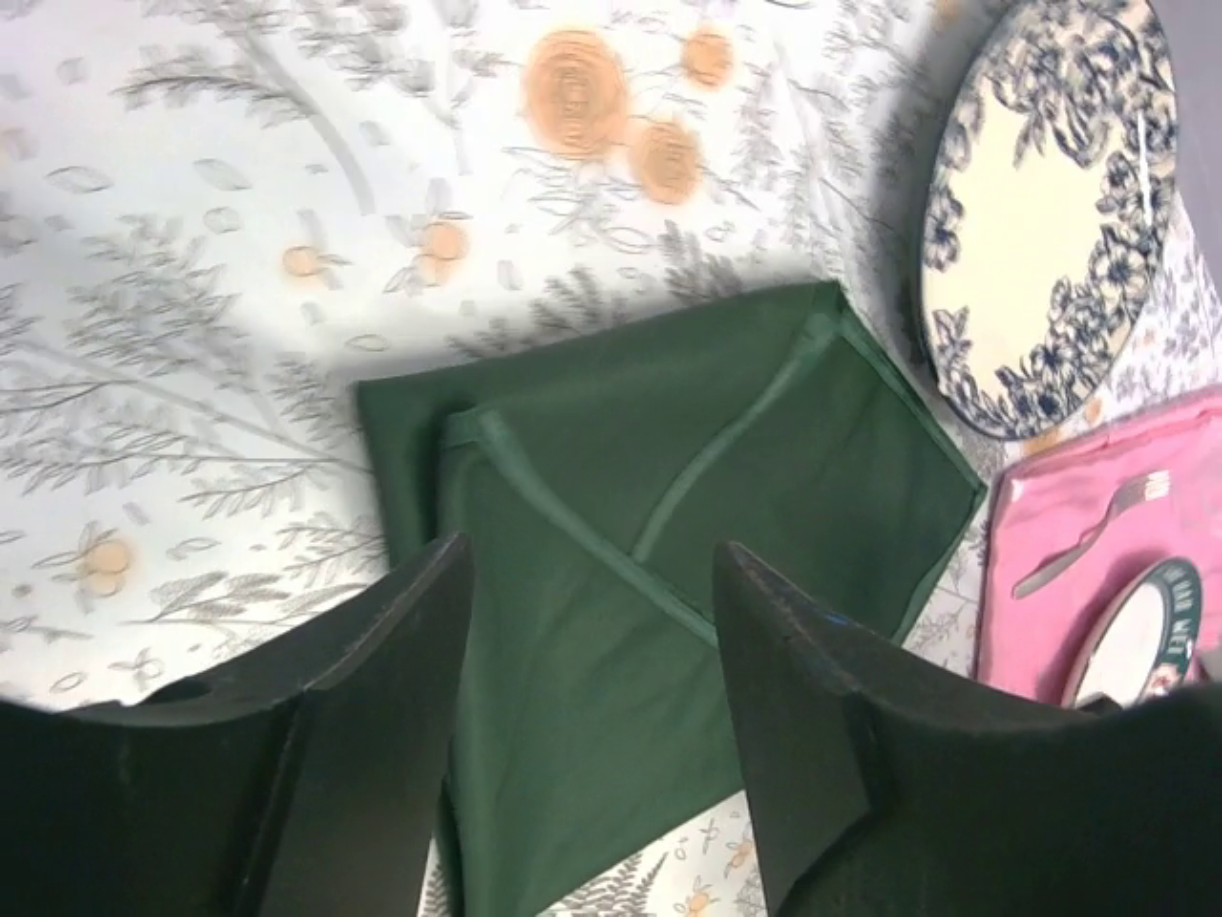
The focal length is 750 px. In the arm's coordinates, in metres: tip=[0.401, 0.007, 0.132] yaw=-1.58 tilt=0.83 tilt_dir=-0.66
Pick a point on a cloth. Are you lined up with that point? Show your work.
Cloth: pixel (596, 459)
Where the gripper would land, going straight down: (430, 466)
Gap right in the image ≈ 0.073 m
Gap up in the image ≈ -0.012 m
Image right, in the arm's axes = (cos(yaw), sin(yaw)) = (cos(-1.58), sin(-1.58)) = (-0.009, -1.000)
Image up, in the arm's axes = (-sin(yaw), cos(yaw)) = (1.000, -0.009)
Move = gap right × image right + gap up × image up = 0.073 × (-0.009, -1.000) + (-0.012) × (1.000, -0.009) = (-0.013, -0.073) m
Goal = tip + move = (0.401, 0.007) + (-0.013, -0.073) = (0.388, -0.066) m
Distance to move = √((-0.013)² + (-0.073)²) = 0.074 m
Lined up (within 0.02 m)? 0.074 ≥ 0.02, so no
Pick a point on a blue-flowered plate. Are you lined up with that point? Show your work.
Blue-flowered plate: pixel (1054, 172)
Where the gripper would land, going straight down: (430, 466)
Gap right in the image ≈ 0.337 m
Gap up in the image ≈ 0.106 m
Image right, in the arm's axes = (cos(yaw), sin(yaw)) = (cos(-1.58), sin(-1.58)) = (-0.009, -1.000)
Image up, in the arm's axes = (-sin(yaw), cos(yaw)) = (1.000, -0.009)
Move = gap right × image right + gap up × image up = 0.337 × (-0.009, -1.000) + 0.106 × (1.000, -0.009) = (0.103, -0.338) m
Goal = tip + move = (0.401, 0.007) + (0.103, -0.338) = (0.504, -0.331) m
Distance to move = √(0.103² + (-0.338)²) = 0.353 m
Lined up (within 0.02 m)? 0.353 ≥ 0.02, so no
